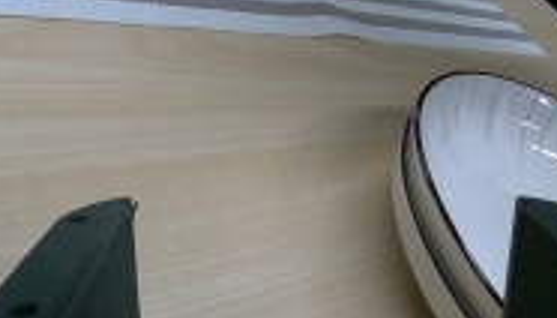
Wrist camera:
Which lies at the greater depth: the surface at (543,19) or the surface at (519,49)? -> The more distant is the surface at (543,19).
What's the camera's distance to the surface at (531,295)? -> It's about 9.6 cm away.
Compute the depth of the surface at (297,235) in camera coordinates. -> Roughly 20.9 cm.
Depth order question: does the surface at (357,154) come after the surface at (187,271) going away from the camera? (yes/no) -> Yes.
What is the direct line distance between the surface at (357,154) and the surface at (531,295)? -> Estimated: 16.4 cm.
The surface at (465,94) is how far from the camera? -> Roughly 25.7 cm from the viewpoint.
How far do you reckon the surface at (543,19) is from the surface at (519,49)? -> I get 10.6 cm.
